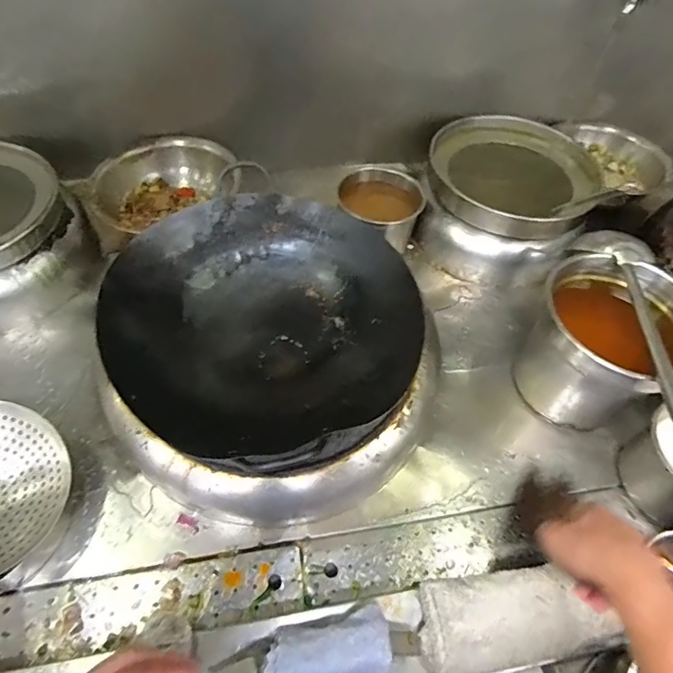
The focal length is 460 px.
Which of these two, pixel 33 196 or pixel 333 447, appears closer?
pixel 333 447

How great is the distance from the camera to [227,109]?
1.453 m

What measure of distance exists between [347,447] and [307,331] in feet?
0.674

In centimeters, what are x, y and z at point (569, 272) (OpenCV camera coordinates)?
(36.9, -10.1, 72.6)

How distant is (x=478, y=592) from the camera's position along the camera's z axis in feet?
1.848

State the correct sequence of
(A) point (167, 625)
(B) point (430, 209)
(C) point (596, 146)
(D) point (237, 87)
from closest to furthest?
(A) point (167, 625) < (B) point (430, 209) < (C) point (596, 146) < (D) point (237, 87)

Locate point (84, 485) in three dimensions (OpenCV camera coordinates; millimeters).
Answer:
(-369, 217, 670)

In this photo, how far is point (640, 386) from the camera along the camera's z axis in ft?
2.027

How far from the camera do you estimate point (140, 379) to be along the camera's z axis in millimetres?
639

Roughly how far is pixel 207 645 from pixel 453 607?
289 mm

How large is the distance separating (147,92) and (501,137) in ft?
3.289

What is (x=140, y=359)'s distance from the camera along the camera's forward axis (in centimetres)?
64.9

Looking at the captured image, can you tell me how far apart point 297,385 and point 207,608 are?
0.312 m

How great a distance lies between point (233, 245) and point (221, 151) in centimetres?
33.2

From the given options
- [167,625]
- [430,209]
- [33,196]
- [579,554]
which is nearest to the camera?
[579,554]

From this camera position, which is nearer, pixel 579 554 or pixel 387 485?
pixel 579 554

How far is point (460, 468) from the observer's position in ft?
2.349

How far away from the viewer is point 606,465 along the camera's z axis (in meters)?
0.733

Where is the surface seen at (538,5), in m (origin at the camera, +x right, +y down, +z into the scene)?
(0.486, -0.796, 1.101)

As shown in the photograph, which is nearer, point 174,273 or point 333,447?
point 333,447

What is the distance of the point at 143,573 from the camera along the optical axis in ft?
1.996

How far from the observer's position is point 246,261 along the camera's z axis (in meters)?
0.774

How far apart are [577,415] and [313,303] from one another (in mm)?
469
